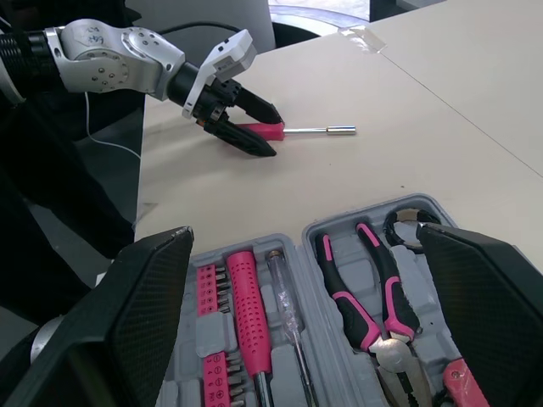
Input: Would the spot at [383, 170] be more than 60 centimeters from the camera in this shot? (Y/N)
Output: N.
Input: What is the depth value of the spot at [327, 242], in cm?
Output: Somewhere near 27.9 centimeters.
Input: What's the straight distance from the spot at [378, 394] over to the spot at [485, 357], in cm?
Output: approx 15.1 centimeters
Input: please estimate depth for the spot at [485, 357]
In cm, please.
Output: Roughly 7.1 centimeters from the viewpoint.
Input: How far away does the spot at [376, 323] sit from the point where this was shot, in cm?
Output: I'd say 22.6 centimeters.
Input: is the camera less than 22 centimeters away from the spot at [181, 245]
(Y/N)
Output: Y.
